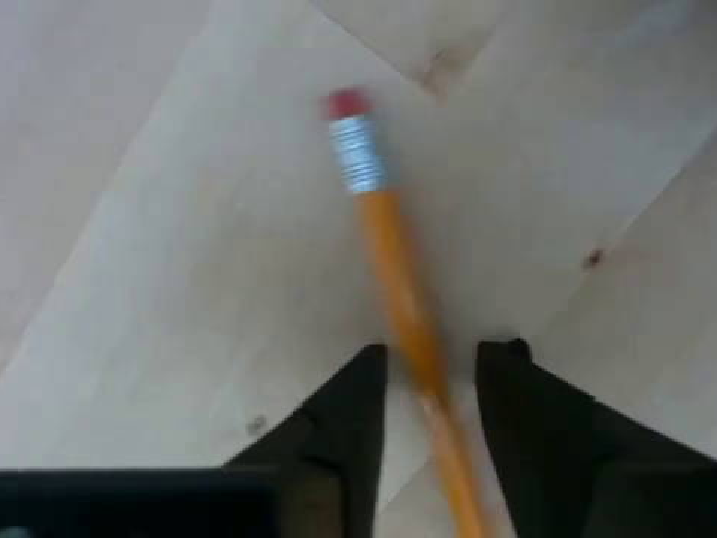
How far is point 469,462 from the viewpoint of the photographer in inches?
3.85

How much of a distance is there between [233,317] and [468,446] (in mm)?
53

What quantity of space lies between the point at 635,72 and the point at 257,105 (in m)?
0.06

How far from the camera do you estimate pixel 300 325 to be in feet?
0.30

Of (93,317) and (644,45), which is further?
(93,317)

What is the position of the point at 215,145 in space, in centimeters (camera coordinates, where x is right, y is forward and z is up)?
(-2.4, 8.4, 2.1)

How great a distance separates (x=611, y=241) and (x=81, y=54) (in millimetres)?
96

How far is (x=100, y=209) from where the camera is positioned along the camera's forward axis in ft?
0.29

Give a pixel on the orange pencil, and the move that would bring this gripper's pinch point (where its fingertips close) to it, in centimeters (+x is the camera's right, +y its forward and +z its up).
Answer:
[399,301], offset (-0.8, -2.1, 1.4)

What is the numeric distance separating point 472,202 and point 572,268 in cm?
2.2

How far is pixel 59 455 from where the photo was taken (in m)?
0.10

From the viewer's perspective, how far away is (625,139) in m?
0.08

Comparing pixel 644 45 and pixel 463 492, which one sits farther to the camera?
pixel 463 492

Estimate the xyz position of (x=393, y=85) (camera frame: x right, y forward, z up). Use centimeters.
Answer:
(0.6, 7.9, 3.0)

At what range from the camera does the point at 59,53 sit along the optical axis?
0.08 meters

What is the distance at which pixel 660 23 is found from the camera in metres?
0.07

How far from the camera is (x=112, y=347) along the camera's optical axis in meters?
0.10
